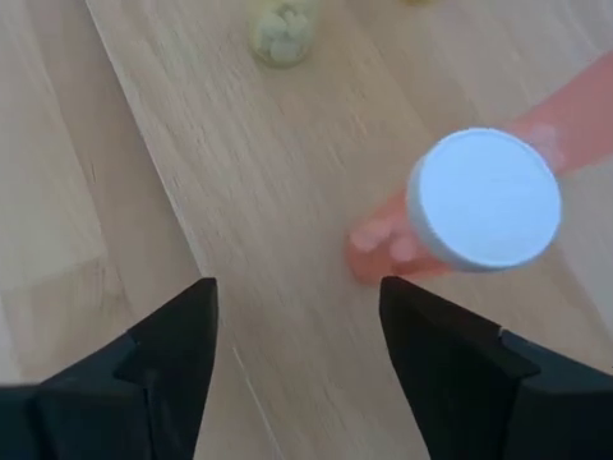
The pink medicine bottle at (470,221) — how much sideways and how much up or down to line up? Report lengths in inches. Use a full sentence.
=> Pointing the fingers straight at the pink medicine bottle at (470,221) calls for a shift of 1.0 inches to the right and 1.3 inches up.
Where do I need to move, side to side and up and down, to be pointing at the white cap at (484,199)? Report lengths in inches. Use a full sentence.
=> Getting the TCP in line with the white cap at (484,199) takes 1.1 inches to the right and 1.4 inches up.
